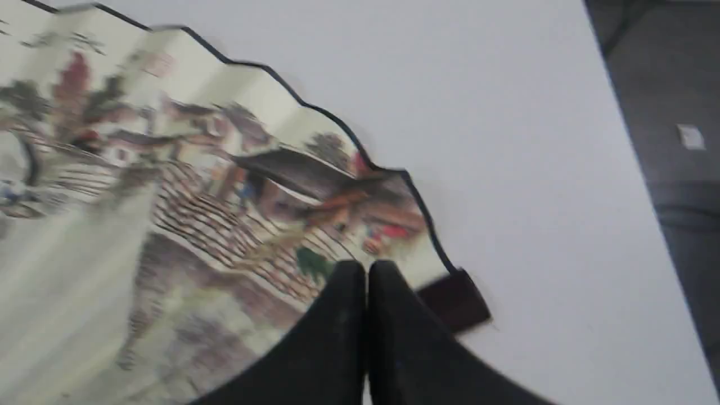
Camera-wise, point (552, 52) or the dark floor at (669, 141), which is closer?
Point (552, 52), it seems.

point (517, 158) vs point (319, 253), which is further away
My answer is point (517, 158).

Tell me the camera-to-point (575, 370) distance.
Maybe 25.0 centimetres.

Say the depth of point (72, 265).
About 24.4 centimetres from the camera.

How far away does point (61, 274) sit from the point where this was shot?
Maybe 24.2 centimetres.

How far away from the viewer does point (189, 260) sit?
I'd say 24.4 centimetres.

